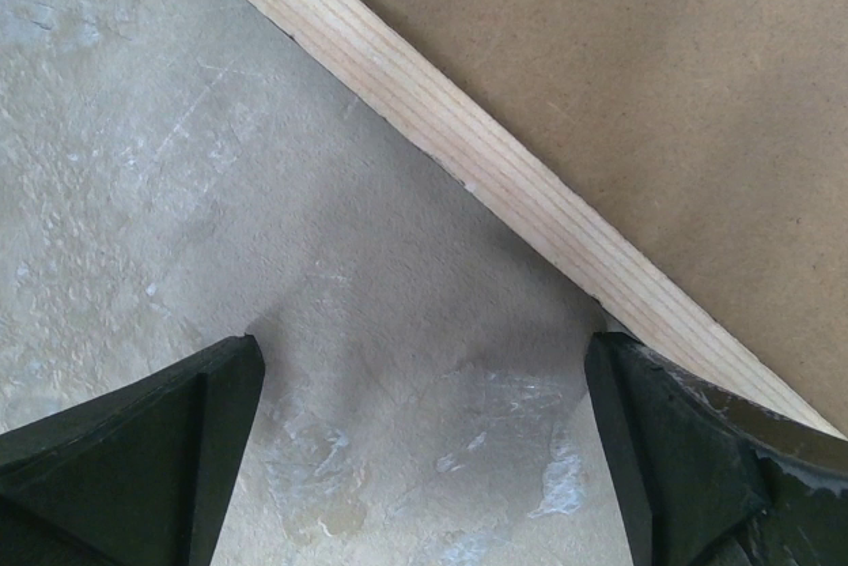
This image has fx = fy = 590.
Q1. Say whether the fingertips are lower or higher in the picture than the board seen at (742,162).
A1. Lower.

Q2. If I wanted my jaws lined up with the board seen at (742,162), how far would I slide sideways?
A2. 7.2 cm right.

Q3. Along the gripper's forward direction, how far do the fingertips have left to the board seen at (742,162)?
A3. About 2.1 cm.

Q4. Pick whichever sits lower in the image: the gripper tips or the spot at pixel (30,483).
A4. The spot at pixel (30,483).

